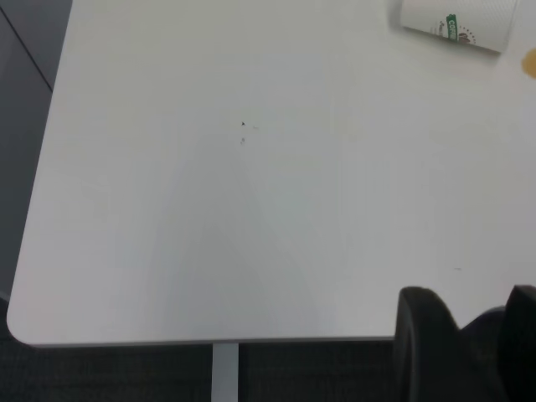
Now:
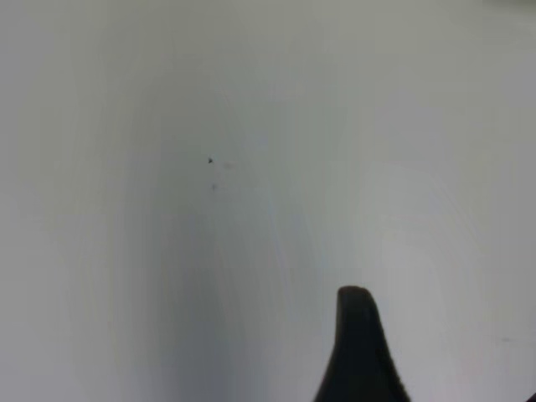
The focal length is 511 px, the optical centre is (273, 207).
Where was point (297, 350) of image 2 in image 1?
[293, 257]
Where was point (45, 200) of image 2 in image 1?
[124, 133]
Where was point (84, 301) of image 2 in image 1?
[135, 201]
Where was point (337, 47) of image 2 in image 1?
[349, 68]
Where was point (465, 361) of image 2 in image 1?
[427, 281]
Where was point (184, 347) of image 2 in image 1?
[205, 244]
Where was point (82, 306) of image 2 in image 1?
[133, 205]
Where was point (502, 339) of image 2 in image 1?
[458, 269]
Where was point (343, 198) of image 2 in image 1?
[343, 158]
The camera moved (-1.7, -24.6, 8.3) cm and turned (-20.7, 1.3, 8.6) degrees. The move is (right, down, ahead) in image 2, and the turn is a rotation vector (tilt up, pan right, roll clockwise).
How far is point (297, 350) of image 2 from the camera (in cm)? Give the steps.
Same point in image 1: (293, 257)
Lens distortion: small
With the camera's turn undone = (293, 257) rotated by (20.7, -1.3, -8.6) degrees = (275, 67)
Disparity in y = 67 - 350 = -283 px
Pixels from centre = 67 - 207 = -140 px
Depth = (focal length * move down - pixels from centre * move ahead) / disparity = (511 * (-24.6) - (-140) * 8.3) / (-283) = (-12570.6 - (-1162)) / (-283) = -11408.6 / (-283) = 40.3 cm
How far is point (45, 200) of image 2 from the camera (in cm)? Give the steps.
Same point in image 1: (124, 133)
Lens distortion: small
With the camera's turn undone = (124, 133) rotated by (20.7, -1.3, -8.6) degrees = (67, -47)
Disparity in y = -47 - 200 = -247 px
Pixels from centre = -47 - 207 = -254 px
Depth = (focal length * move down - pixels from centre * move ahead) / disparity = (511 * (-24.6) - (-254) * 8.3) / (-247) = (-12570.6 - (-2108.2)) / (-247) = -10462.4 / (-247) = 42.4 cm
